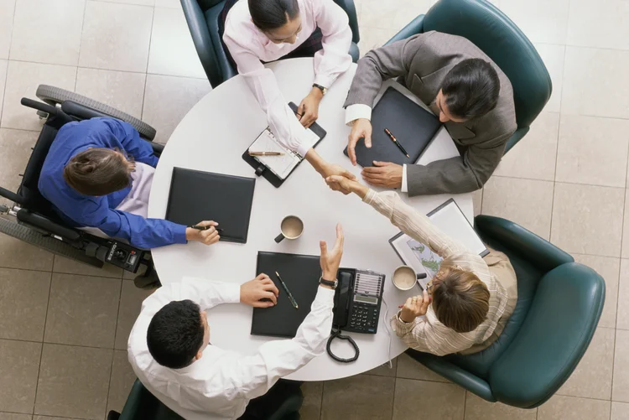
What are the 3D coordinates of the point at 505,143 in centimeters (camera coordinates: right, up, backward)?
(79, 28, -205)

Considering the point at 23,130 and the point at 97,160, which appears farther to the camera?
the point at 23,130

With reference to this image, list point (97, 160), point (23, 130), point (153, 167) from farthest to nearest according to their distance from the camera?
point (23, 130), point (153, 167), point (97, 160)

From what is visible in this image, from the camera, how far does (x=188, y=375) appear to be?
5.82 feet

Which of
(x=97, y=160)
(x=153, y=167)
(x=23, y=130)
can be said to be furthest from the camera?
(x=23, y=130)

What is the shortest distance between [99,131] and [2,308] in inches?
58.3

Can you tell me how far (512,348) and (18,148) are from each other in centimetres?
287

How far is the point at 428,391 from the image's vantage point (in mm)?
2811

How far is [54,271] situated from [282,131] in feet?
5.72

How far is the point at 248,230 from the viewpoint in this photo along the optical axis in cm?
202

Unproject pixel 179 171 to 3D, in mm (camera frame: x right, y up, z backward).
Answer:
(-556, 159, -2037)

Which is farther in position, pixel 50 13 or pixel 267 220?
pixel 50 13

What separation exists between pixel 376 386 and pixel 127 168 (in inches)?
71.1

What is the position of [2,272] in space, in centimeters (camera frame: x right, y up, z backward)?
(-180, -36, -285)

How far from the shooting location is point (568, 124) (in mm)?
2963

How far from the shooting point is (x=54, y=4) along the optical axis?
2.99m

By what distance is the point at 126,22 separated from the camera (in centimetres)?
299

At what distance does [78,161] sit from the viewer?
6.21ft

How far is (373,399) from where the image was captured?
280 cm

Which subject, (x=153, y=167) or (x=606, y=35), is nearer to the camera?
(x=153, y=167)

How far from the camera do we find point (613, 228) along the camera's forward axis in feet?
9.55

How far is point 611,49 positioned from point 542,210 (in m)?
1.07

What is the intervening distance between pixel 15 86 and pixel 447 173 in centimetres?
259
